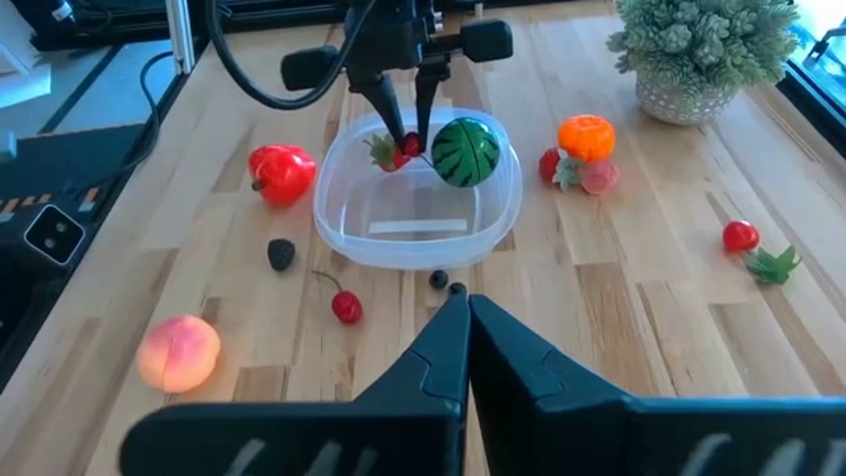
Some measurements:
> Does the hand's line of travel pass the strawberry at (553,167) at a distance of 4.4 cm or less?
no
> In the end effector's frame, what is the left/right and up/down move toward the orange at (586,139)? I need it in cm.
right: 13.3 cm / up: 0.3 cm
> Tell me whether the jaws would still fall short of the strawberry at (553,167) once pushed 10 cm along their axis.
yes
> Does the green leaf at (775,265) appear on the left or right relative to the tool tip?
right
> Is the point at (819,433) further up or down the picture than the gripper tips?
down
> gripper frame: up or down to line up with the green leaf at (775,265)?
down
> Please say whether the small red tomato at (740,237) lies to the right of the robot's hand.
yes
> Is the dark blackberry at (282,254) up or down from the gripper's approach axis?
down
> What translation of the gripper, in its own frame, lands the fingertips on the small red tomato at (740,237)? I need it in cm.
right: 23.9 cm / down: 6.3 cm / forward: 22.8 cm
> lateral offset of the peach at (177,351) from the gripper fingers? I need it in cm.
left: 18.6 cm
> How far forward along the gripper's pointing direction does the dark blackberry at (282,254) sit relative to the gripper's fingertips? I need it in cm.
about 24.5 cm
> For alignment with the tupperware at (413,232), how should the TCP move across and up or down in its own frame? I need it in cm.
left: 2.8 cm / down: 7.5 cm
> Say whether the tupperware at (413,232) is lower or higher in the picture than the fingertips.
higher
